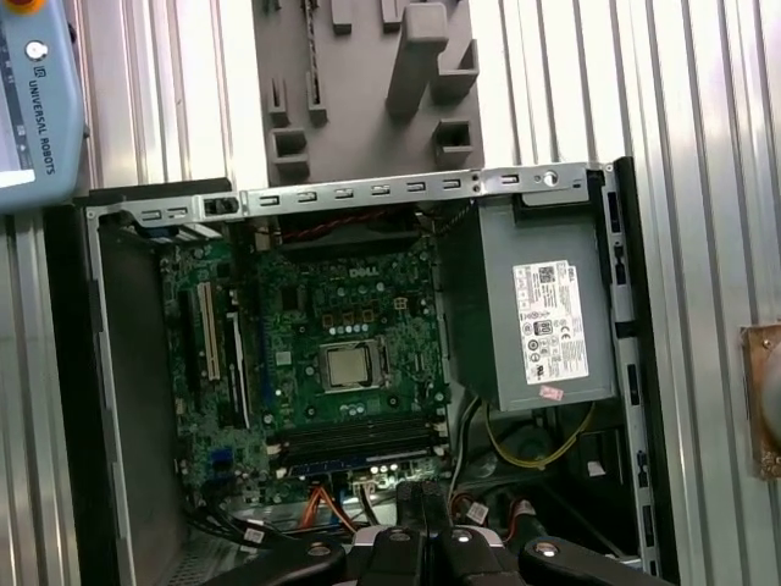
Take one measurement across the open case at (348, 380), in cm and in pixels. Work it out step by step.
Physical size ≈ 35.5 cm
Edge pixels: (63, 396), (652, 365)
Apparent size = √((652 - 63)² + (396 - 365)²) = 590 px
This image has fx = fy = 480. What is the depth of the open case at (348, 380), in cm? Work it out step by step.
Depth = focal length × physical size / apparent size = 480 × 35.5 / 590 = 28.9 cm
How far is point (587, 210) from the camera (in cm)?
31.9
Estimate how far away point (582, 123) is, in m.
0.487
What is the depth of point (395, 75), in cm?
39.2
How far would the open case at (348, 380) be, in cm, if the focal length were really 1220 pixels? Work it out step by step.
Depth = focal length × physical size / apparent size = 1220 × 35.5 / 590 = 73.4 cm
